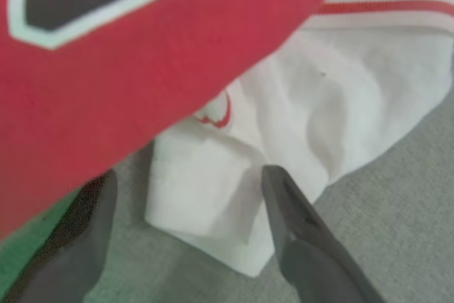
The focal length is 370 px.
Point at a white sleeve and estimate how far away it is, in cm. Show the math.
Pixel: (337, 95)
Edges: (175, 236), (396, 27)
Size in pixels = sqrt((396 - 175)**2 + (236 - 27)**2) = 304 px
Actual size ~ 8.3 cm
Depth = focal length * actual size / size in pixels = 370 * 8.3 / 304 = 10.1 cm
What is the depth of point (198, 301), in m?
0.103
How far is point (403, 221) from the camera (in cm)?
12.8
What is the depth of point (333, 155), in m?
0.101
